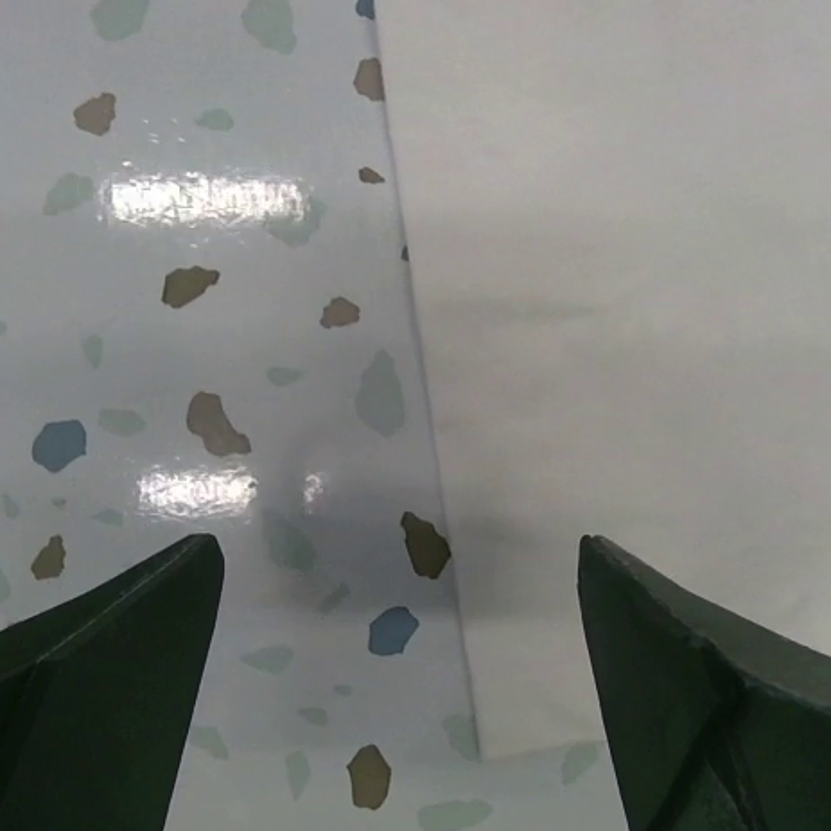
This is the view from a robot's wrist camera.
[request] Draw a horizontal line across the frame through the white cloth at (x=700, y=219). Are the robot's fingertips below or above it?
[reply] Below
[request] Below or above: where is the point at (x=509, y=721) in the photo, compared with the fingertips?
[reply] Below
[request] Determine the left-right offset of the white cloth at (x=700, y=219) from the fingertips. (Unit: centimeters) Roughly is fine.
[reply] Right: 7 centimeters
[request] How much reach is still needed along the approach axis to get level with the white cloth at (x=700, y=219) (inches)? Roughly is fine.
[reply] 3 inches
